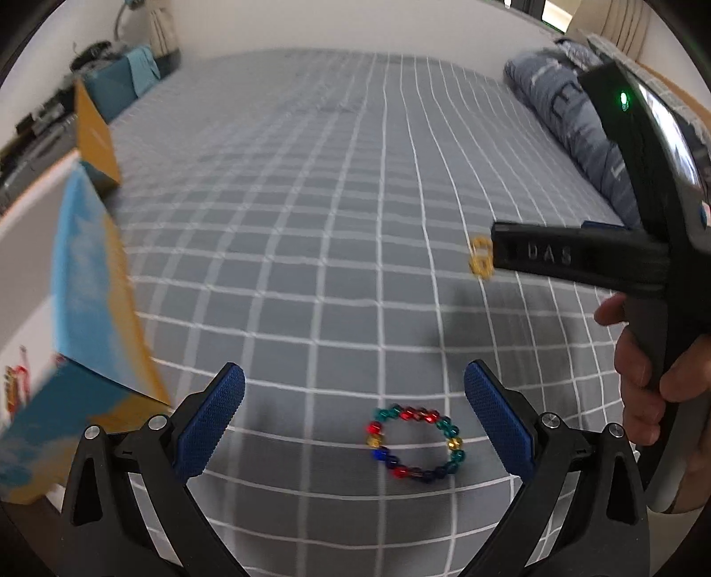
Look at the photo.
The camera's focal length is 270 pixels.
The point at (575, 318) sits 23.4 centimetres from the camera.
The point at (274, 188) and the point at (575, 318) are 38.6 centimetres apart.
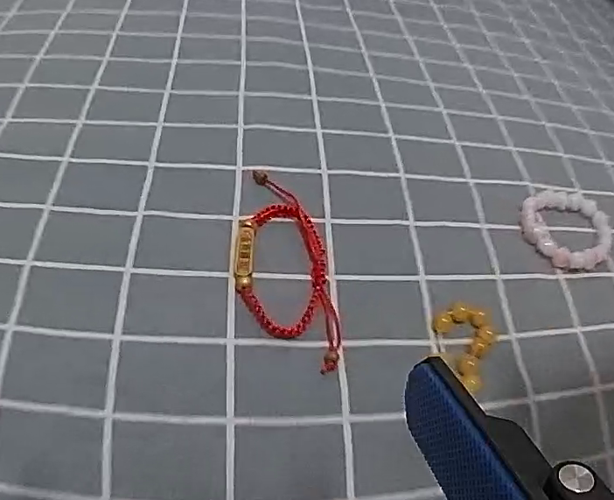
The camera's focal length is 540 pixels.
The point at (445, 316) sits 26.5 centimetres from the camera.
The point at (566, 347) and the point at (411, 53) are 27.5 centimetres apart.
